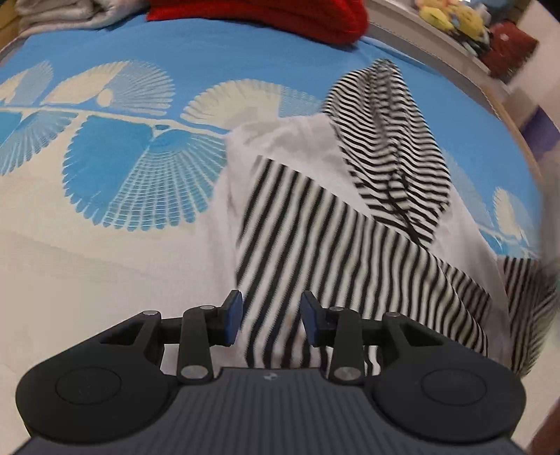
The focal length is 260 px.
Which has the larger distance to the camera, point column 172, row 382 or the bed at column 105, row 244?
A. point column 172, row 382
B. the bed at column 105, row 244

B

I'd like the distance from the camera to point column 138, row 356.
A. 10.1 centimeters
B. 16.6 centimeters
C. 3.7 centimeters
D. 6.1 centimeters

D

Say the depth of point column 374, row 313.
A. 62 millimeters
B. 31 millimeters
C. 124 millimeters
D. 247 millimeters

D

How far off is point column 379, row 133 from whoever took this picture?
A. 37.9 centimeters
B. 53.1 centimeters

A

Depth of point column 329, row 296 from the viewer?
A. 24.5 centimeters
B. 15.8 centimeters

A

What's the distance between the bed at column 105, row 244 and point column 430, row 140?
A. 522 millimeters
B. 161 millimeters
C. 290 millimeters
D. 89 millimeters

A

